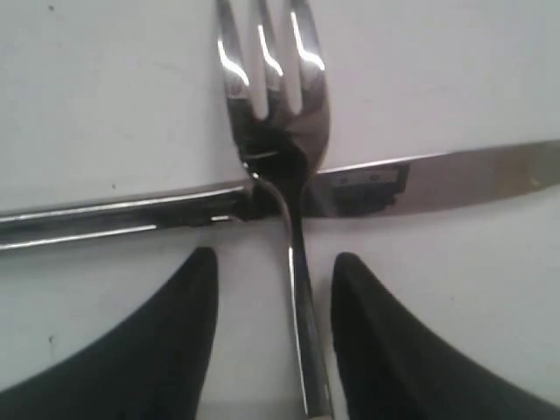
**Question:** are my fingertips right of the knife @ (x=420, y=178)? (Y/N)
**Answer:** N

**Question:** If the fork @ (x=272, y=132) stays put, which way does the knife @ (x=420, y=178) go to reach it, right or left?
**Answer:** left

